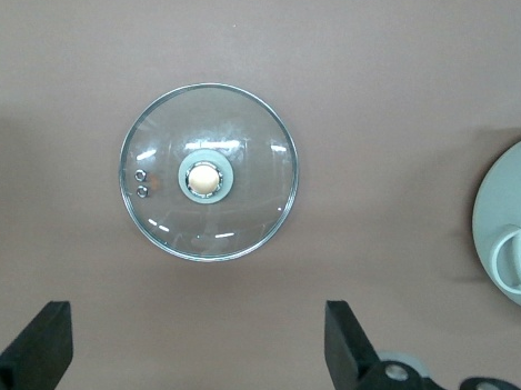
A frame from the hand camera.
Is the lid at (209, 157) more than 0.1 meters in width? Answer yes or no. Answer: yes
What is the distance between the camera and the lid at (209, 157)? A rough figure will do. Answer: 56 centimeters
